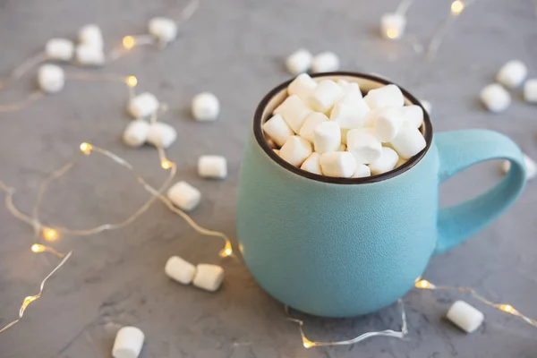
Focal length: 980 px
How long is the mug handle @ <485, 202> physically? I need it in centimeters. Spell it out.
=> Six centimetres
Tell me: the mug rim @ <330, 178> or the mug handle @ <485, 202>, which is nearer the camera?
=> The mug rim
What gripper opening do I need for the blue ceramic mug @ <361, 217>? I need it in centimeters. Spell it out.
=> Ten centimetres
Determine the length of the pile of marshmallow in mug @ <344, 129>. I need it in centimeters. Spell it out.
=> Seven centimetres
